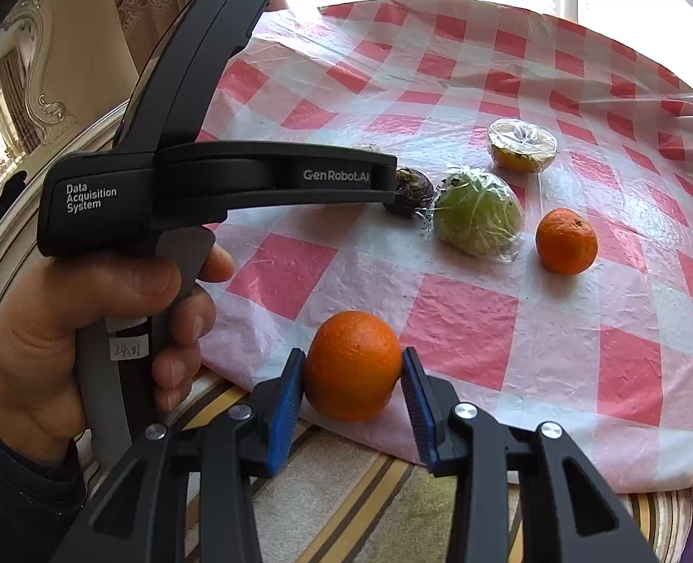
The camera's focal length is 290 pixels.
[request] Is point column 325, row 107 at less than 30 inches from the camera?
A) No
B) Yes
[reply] B
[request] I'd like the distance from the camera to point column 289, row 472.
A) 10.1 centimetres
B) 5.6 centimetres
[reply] A
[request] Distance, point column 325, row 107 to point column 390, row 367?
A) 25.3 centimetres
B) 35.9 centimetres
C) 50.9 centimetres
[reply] B
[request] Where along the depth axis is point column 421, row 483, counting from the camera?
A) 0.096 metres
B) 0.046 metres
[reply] A
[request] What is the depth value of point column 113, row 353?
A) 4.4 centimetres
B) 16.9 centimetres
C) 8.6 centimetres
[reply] C
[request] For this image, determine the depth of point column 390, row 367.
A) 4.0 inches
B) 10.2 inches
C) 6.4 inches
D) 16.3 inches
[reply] A
